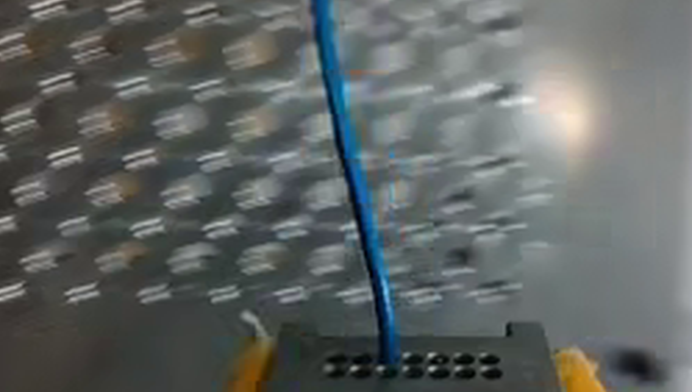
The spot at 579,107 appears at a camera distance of 24.5 cm.
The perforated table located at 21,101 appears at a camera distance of 23.8 cm.
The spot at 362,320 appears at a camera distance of 25.4 cm.
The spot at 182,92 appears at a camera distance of 23.9 cm.
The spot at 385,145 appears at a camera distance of 24.4 cm.
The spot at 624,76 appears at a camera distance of 24.4 cm.
